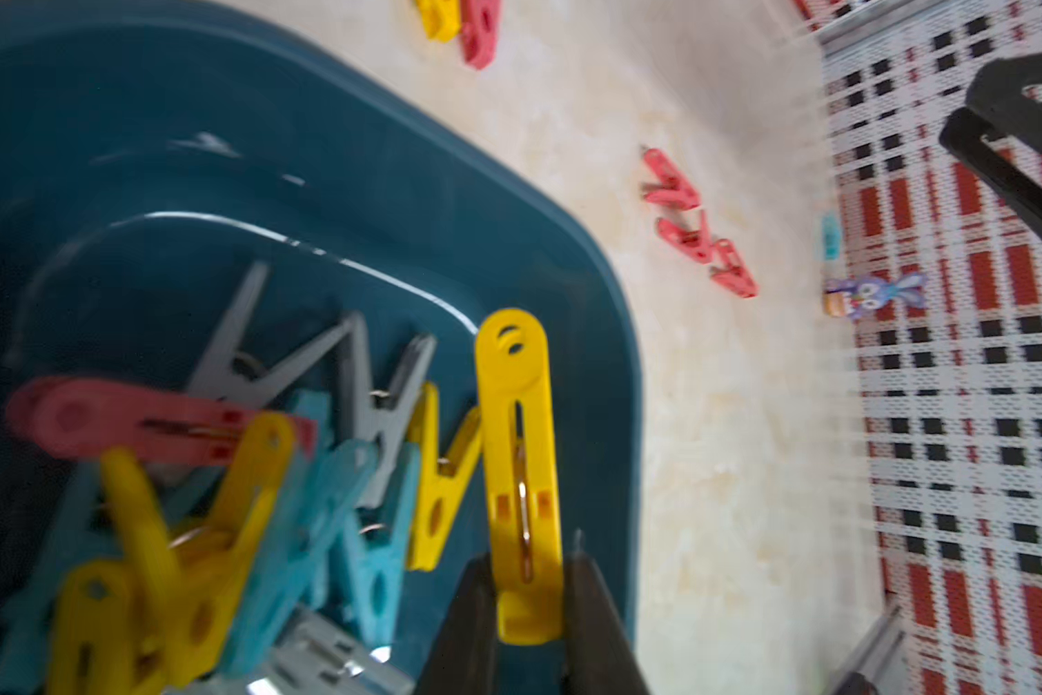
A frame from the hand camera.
(1) Should the pink-red clothespin at (733, 278) go left or right if it is to be horizontally centred in this photo?
Solution: Left.
(2) Camera directions only: what left/right, up/down and forward/back move takes the yellow clothespin at (508, 344) to the pink-red clothespin at (733, 278)?
Solution: Right 15.7 cm, up 3.4 cm and forward 26.3 cm.
(3) With fingers that open to 3 cm, is the yellow clothespin at (508, 344) narrow enough for the gripper to close around it?
Solution: Yes.
